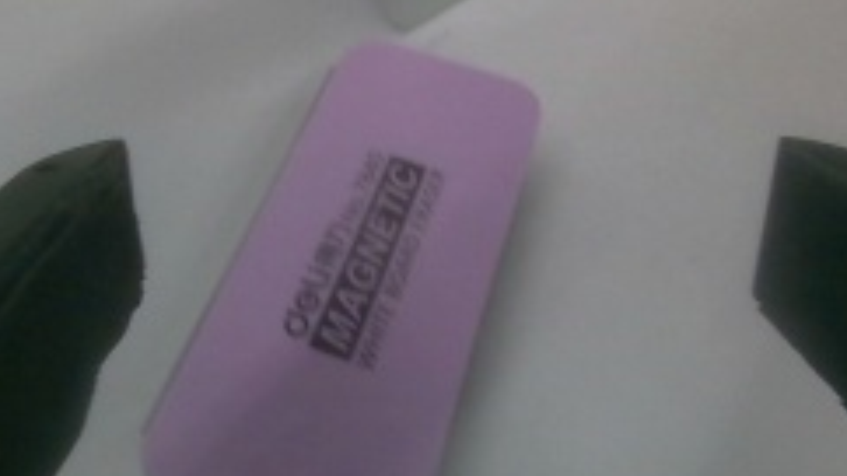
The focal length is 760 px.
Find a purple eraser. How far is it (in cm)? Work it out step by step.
Position in the image: (299, 421)
Endpoints: (231, 265), (473, 335)
Size in pixels = sqrt((473 - 231)^2 + (335 - 265)^2) = 252 px
True size ≈ 5.0 cm
Depth = focal length * true size / size in pixels = 760 * 5.0 / 252 = 15.1 cm
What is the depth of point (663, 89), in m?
0.221
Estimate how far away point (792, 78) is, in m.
0.225
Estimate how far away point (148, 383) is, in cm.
16.7
